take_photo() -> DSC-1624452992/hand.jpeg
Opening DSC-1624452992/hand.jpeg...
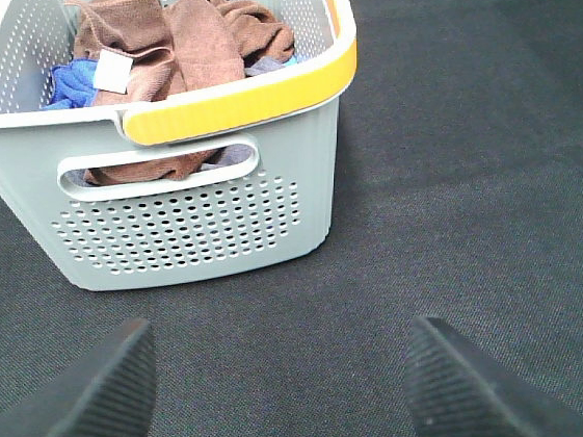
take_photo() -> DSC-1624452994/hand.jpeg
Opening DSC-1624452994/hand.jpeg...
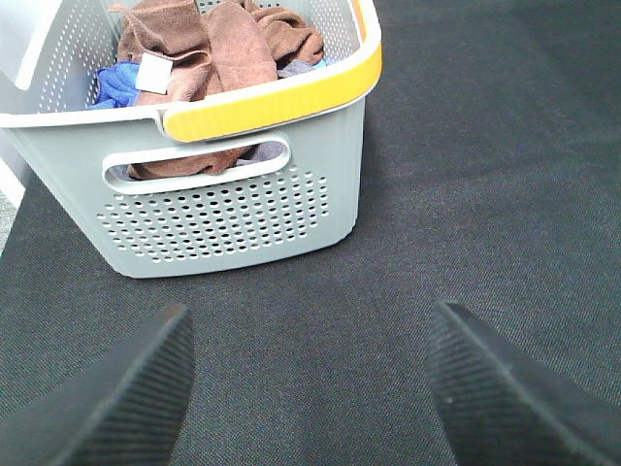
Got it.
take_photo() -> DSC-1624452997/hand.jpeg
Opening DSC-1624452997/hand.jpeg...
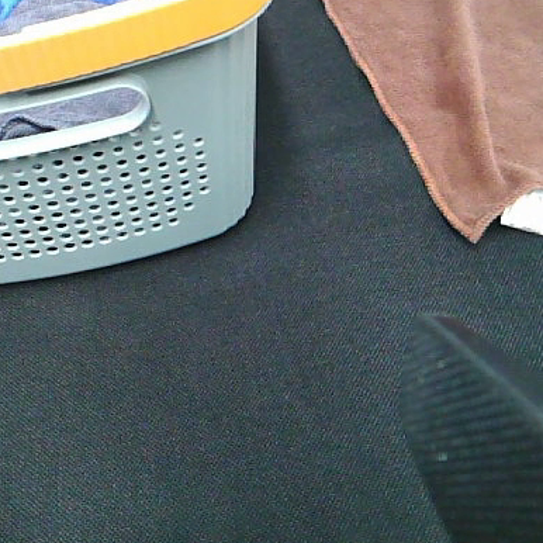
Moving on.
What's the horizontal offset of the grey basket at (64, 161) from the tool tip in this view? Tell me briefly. Probably 5.2 cm to the left.
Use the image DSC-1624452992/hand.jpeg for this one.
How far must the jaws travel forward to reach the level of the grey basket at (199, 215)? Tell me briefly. The grey basket at (199, 215): 23.7 cm.
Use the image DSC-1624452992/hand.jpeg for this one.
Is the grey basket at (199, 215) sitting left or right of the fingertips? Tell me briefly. Left, as far as I can tell.
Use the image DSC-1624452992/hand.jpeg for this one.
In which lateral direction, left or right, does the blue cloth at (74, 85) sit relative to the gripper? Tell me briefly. Looks like left.
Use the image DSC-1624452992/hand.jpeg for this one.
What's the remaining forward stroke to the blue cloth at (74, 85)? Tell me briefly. About 39.4 cm along the axis.
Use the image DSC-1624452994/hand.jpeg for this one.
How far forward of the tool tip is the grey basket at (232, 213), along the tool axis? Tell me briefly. Looks like 24.0 cm.
